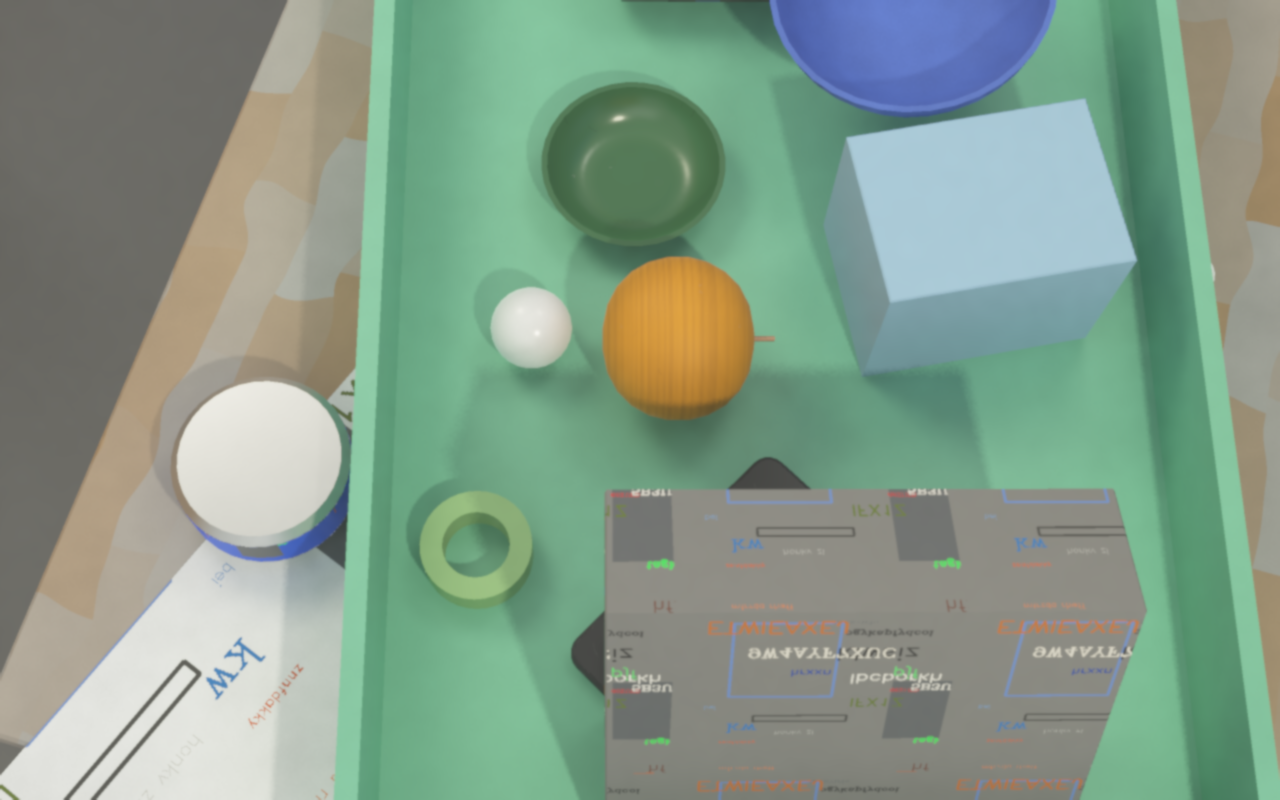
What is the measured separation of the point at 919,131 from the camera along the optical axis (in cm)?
83.0

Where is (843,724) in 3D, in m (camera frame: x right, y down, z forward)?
(0.083, 0.133, 0.722)

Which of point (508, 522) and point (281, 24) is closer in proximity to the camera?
point (508, 522)

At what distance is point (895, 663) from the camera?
0.692 metres

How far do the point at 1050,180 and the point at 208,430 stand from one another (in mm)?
413

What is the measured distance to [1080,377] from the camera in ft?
2.919

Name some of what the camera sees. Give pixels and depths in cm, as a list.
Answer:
- box [863,642]: 68.2 cm
- bowl [633,164]: 92.2 cm

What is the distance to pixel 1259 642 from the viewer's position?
770 millimetres

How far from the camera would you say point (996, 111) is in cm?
94.2

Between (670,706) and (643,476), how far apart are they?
178 mm

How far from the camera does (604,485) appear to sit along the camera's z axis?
2.838 feet

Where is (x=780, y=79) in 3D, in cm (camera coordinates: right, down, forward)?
(7.5, -17.2, 94.6)

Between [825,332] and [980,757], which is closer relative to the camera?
[980,757]

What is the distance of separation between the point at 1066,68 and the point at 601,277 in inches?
11.01

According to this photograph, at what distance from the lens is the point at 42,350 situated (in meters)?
1.902

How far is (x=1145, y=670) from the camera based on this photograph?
838 millimetres

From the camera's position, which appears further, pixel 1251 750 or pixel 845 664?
pixel 1251 750

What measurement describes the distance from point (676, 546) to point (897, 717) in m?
0.119
